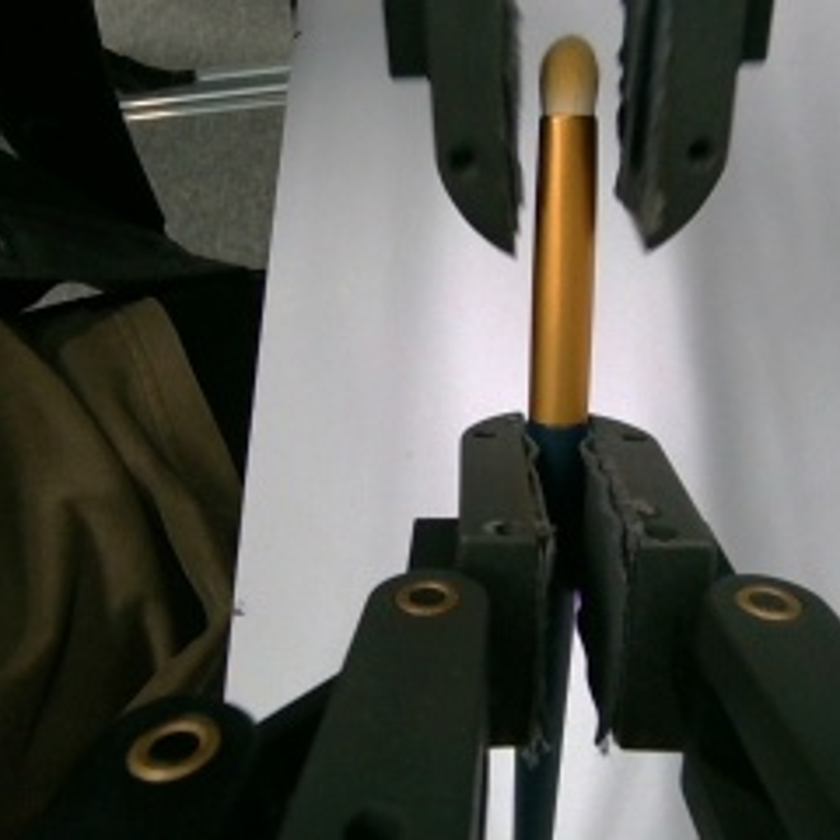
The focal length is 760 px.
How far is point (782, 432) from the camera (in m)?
0.187
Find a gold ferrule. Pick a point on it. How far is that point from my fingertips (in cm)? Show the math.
Where the fingertips would meet: at (535, 465), depth ~ 11.2 cm
Gold ferrule: at (565, 131), depth ~ 8.4 cm
Forward = object depth - fingertip depth = 8.4 - 11.2 = -2.8 cm
Right of the fingertips ~ 0.1 cm
Down from the fingertips ~ -3.9 cm
Total distance = sqrt(forward**2 + right**2 + down**2) = sqrt((-2.8)**2 + 0.1**2 + (-3.9)**2) = 4.8 cm
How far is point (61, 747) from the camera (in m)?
0.247
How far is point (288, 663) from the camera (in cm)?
18.1
